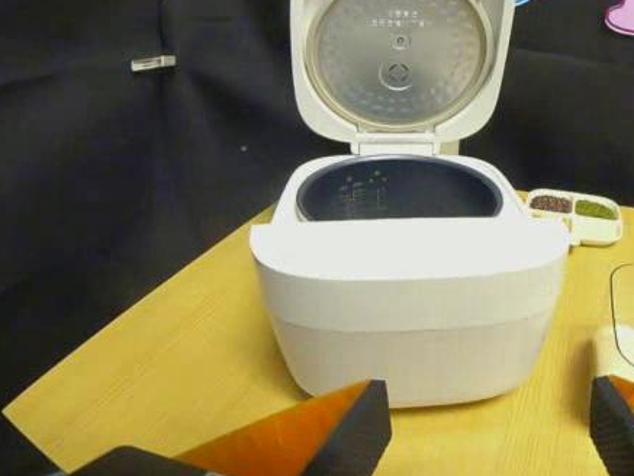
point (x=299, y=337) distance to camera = 33 centimetres
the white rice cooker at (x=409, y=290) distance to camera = 28 centimetres
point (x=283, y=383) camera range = 43 centimetres
